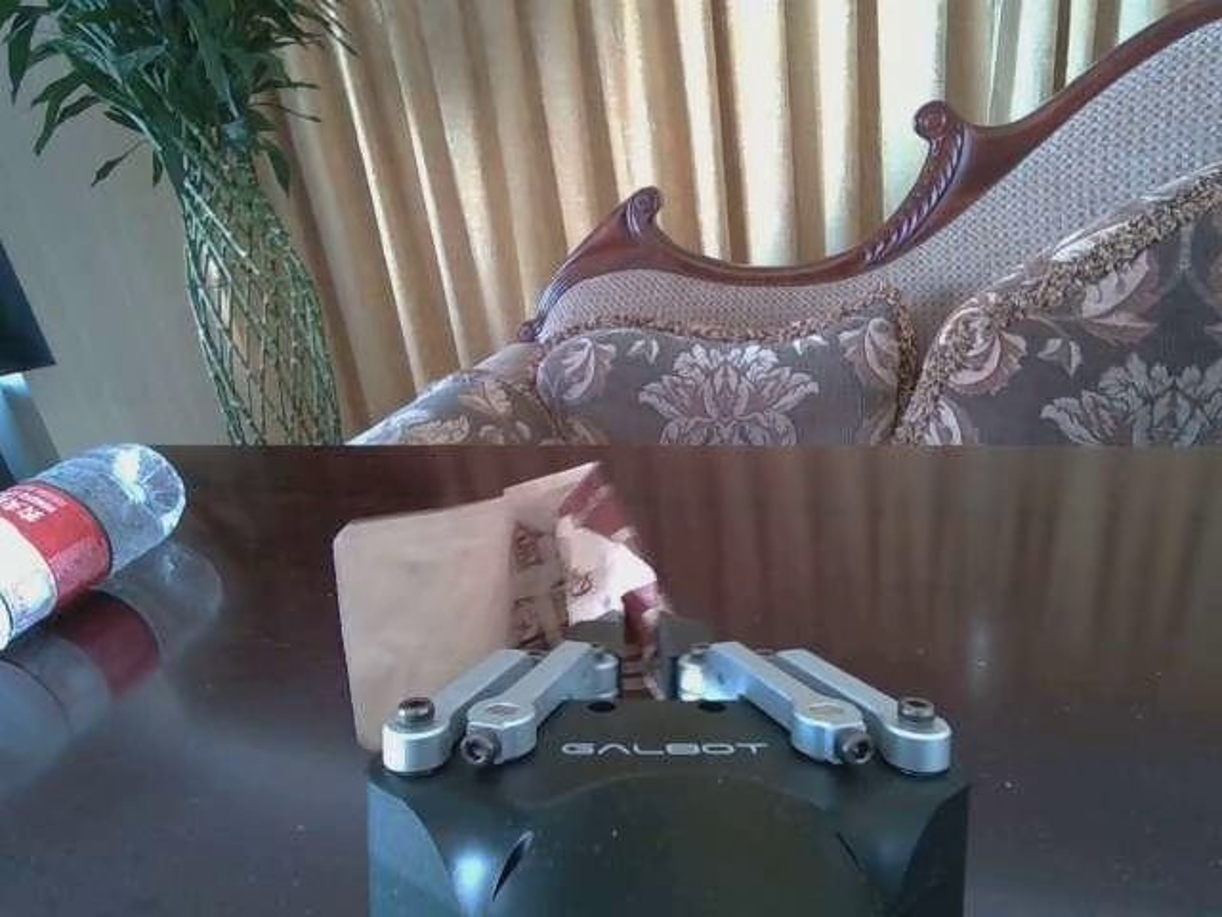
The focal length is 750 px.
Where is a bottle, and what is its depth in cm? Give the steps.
Pixel: (107, 505)
Edge pixels: (35, 478), (102, 580)
Size in pixels = √((102 - 35)² + (580 - 478)²) = 122 px
Real size ≈ 5.9 cm
Distance = focal length × real size / size in pixels = 750 × 5.9 / 122 = 36.3 cm
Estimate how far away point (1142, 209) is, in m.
1.088
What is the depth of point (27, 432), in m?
2.179
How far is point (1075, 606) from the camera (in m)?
0.243
